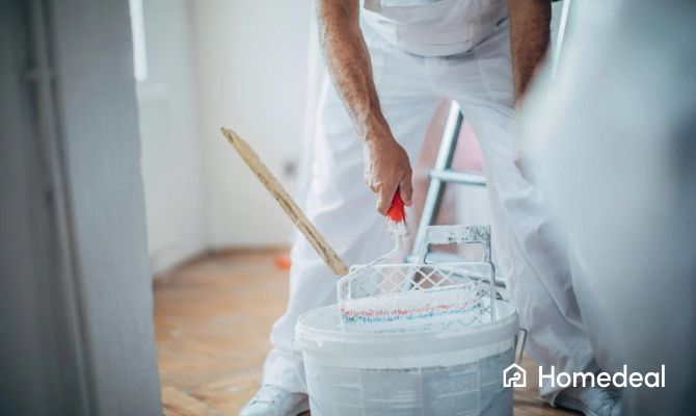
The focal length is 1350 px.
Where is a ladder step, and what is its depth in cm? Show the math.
Pixel: (458, 177)
Edge pixels: (428, 173), (485, 181)
Size in the image = √((485 − 428)² + (181 − 173)²) = 58 px
Real size ≈ 13.1 cm
Distance = focal length × real size / size in the image = 1350 × 13.1 / 58 = 304.9 cm
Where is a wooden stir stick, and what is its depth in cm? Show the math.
Pixel: (287, 204)
Edge pixels: (223, 127), (345, 275)
Size in the image = √((345 − 223)² + (275 − 127)²) = 192 px
Real size ≈ 33.6 cm
Distance = focal length × real size / size in the image = 1350 × 33.6 / 192 = 236.2 cm
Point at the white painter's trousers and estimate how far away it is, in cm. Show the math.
Pixel: (504, 185)
Edge pixels: (364, 29), (554, 394)
Size in the image = √((554 − 364)² + (394 − 29)²) = 411 px
Real size ≈ 80.8 cm
Distance = focal length × real size / size in the image = 1350 × 80.8 / 411 = 265.4 cm
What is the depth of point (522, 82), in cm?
245.6
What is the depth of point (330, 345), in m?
2.16
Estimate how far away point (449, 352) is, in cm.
211.8
